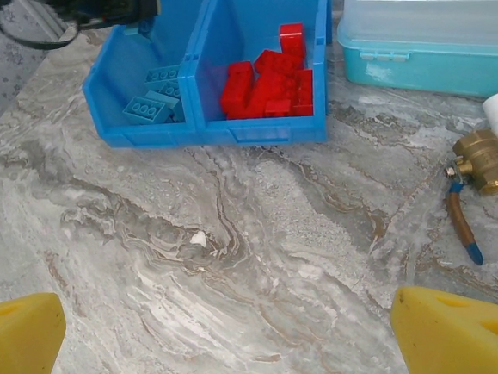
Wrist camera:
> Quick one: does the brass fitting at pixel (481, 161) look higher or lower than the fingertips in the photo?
higher
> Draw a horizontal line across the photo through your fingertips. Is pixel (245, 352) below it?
yes
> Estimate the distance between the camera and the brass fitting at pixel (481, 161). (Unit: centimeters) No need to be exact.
32 cm
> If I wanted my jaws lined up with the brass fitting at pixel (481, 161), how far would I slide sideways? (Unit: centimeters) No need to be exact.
24 cm right
